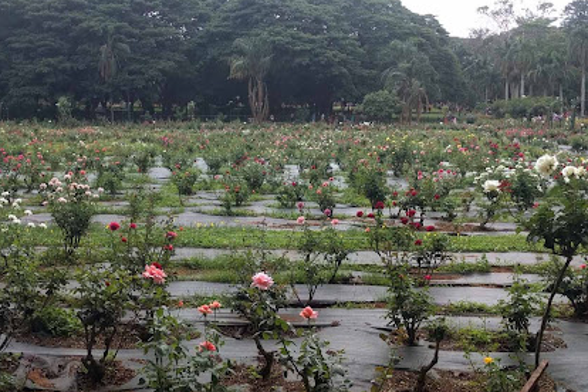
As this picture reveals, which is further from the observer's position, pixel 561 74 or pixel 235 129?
pixel 561 74

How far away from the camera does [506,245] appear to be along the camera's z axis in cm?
876

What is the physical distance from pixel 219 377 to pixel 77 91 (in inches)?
1613

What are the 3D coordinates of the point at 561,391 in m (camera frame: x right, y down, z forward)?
(1.69, 1.23, 4.55)

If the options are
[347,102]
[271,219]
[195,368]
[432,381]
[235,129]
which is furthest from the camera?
[347,102]

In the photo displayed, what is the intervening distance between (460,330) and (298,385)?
1.62 m

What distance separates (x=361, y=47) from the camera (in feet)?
147

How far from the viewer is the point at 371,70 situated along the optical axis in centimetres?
4299

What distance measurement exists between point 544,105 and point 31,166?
1420 inches

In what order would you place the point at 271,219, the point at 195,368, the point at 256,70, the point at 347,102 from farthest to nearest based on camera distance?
the point at 347,102 > the point at 256,70 > the point at 271,219 > the point at 195,368

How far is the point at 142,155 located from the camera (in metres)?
16.0

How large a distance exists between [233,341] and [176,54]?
129 ft

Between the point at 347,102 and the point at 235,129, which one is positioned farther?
the point at 347,102

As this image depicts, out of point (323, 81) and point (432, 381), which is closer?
point (432, 381)

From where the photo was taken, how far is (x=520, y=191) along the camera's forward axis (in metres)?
10.5

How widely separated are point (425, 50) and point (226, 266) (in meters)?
41.3

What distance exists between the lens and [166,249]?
235 inches

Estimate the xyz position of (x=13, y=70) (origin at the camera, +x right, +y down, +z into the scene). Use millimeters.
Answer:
(-16256, -7285, 40864)

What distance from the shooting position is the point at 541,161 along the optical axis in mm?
4329

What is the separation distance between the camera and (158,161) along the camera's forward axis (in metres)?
19.4

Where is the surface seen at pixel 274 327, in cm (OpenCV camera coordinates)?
(-12, 82, 447)

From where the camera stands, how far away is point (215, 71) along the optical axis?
44.6 m

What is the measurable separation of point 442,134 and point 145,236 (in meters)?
20.5
